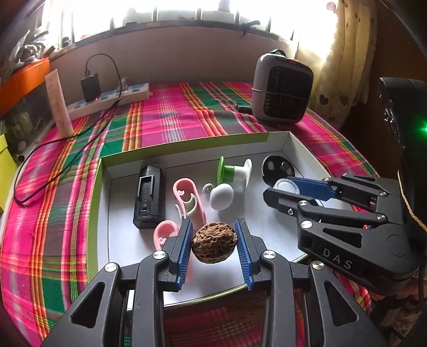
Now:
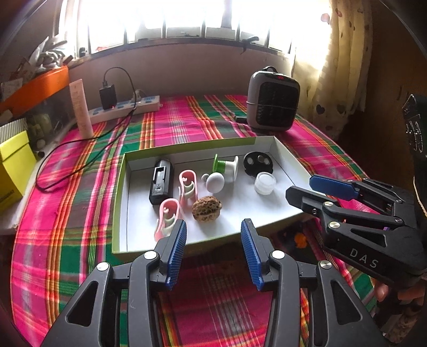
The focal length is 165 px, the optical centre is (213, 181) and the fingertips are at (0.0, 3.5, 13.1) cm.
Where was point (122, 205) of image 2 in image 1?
[99, 229]
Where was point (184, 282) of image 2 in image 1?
[189, 332]
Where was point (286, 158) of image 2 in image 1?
[305, 160]
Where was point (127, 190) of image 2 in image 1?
[107, 207]
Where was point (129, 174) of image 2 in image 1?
[108, 184]
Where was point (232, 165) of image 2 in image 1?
[243, 172]
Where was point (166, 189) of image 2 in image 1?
[156, 210]
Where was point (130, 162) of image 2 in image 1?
[110, 168]
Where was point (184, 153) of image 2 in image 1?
[178, 154]
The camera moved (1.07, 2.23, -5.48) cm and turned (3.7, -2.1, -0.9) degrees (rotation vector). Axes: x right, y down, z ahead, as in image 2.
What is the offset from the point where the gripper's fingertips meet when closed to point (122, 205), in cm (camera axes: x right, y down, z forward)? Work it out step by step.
Match in image 1: (99, 229)
Lens distortion: too large to triangulate
Depth: about 16.5 cm
Right of the camera: about -10.3 cm
Down from the camera: about 2.7 cm
Offset = (right, down, depth) - fingertips = (-10.3, 2.7, 16.5) - (0.0, 3.5, 13.1) = (-10.3, -0.8, 3.4) cm
Between the fingers? no
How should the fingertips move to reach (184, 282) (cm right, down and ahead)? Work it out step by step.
Match in image 1: (189, 332)
Lens distortion: too large to triangulate
Depth: about 13.2 cm
Right of the camera: about -2.7 cm
Down from the camera: about 9.4 cm
Offset = (right, down, depth) - fingertips = (-2.7, 9.4, 13.2) - (0.0, 3.5, 13.1) = (-2.7, 5.9, 0.1) cm
Between the fingers? no
